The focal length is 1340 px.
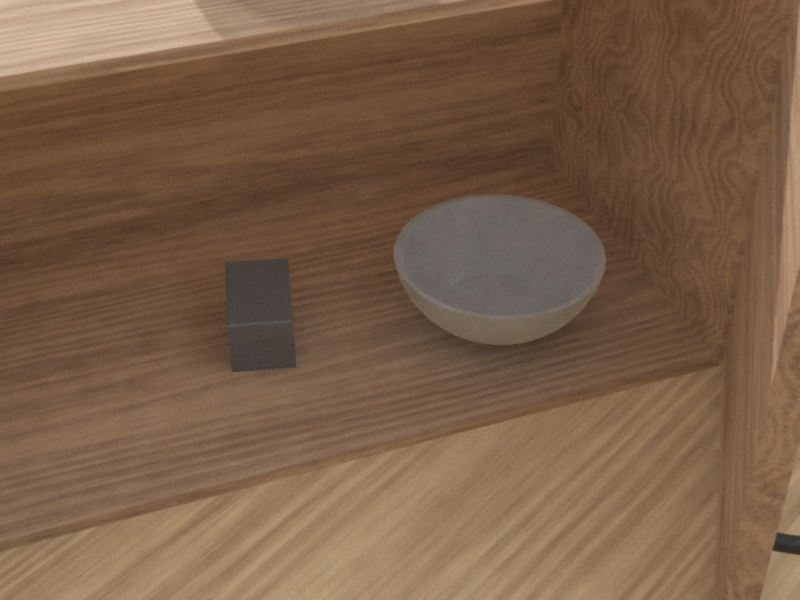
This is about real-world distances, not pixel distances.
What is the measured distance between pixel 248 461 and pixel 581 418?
0.169m

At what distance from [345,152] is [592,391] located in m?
0.219

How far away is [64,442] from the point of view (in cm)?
65.5

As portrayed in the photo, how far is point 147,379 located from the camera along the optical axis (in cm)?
69.2

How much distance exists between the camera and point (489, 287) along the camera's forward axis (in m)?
0.747

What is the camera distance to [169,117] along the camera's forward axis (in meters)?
0.743

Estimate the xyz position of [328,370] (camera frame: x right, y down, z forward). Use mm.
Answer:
(-37, 37, 697)

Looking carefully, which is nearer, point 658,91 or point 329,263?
point 658,91

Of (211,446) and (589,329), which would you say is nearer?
(211,446)

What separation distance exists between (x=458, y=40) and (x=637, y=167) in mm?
130

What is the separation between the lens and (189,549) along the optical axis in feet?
1.998

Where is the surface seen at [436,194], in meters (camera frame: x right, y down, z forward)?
(0.023, -0.065, 0.828)

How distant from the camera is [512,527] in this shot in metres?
0.619

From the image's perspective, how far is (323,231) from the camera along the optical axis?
0.797 m

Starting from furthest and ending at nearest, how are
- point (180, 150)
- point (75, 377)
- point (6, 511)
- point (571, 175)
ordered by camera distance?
point (571, 175) → point (180, 150) → point (75, 377) → point (6, 511)

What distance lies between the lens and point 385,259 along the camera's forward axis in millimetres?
775

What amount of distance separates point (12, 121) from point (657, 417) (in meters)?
0.372

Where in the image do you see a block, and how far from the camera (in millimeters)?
(260,315), 682 millimeters
